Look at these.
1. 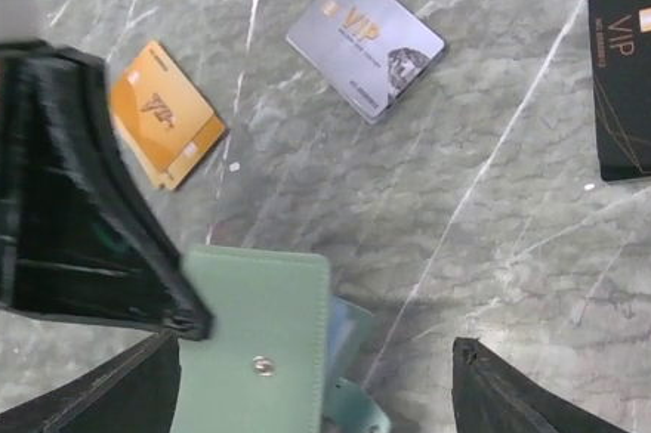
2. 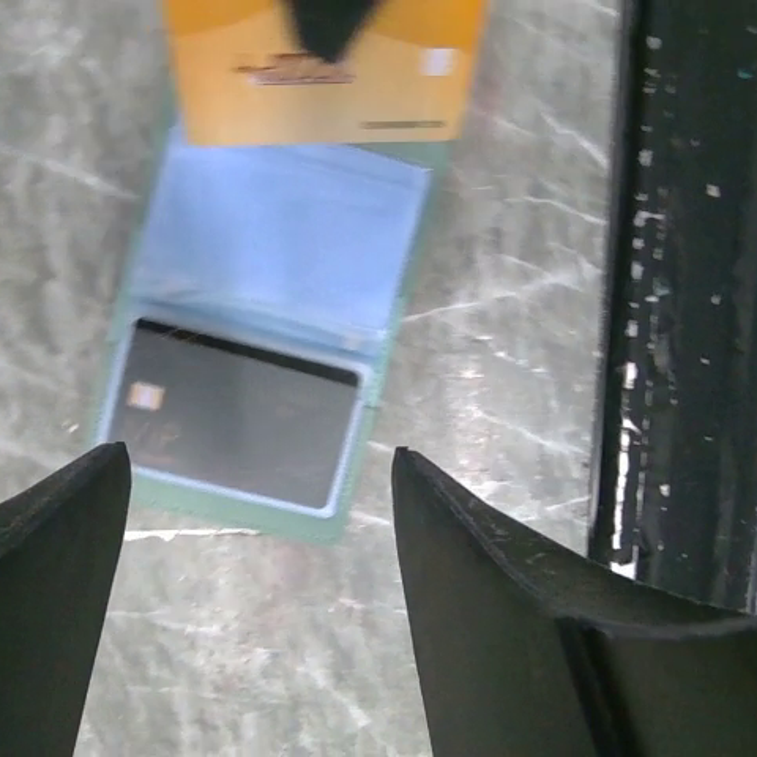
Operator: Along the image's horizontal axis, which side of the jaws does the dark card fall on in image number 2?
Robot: left
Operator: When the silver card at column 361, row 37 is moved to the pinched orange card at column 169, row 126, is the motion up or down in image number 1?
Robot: down
